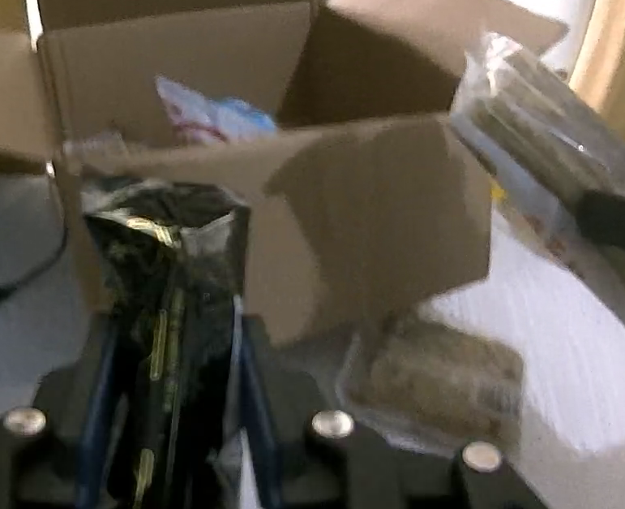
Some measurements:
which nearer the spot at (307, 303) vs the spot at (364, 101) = spot at (307, 303)
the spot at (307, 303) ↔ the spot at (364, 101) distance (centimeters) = 23.1
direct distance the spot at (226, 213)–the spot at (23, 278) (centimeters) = 23.5
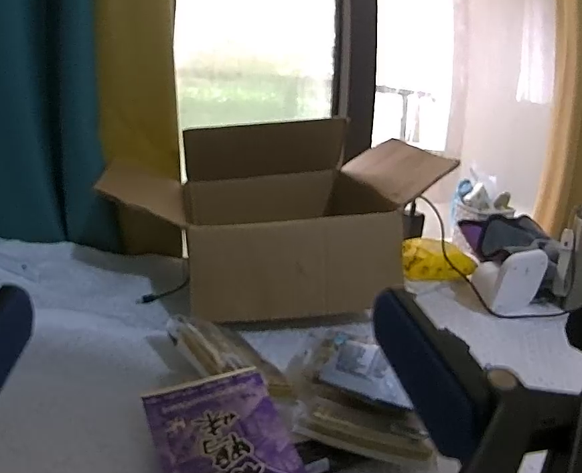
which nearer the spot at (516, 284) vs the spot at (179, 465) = spot at (179, 465)
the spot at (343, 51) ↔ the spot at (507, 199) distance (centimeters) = 42.8
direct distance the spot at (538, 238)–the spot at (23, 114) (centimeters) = 92.5
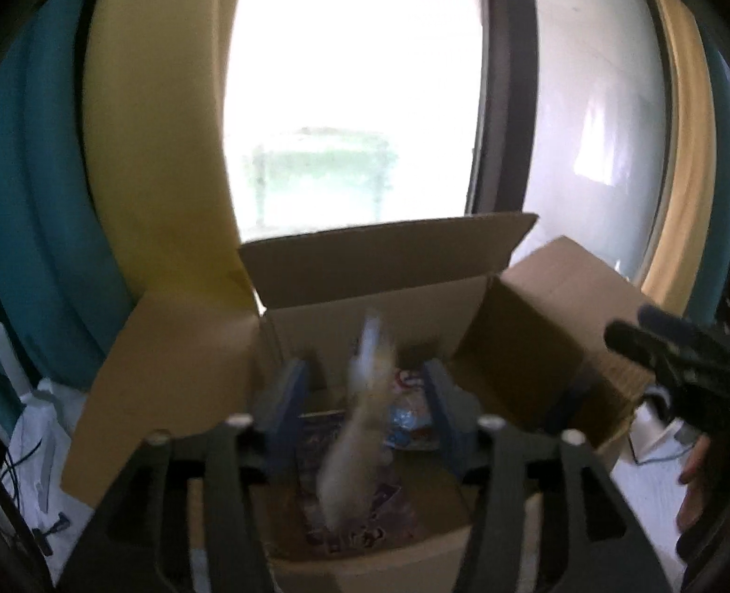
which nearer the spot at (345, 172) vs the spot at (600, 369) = spot at (600, 369)
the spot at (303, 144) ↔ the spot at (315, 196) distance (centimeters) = 6.8
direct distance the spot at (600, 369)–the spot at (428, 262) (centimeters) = 18.8
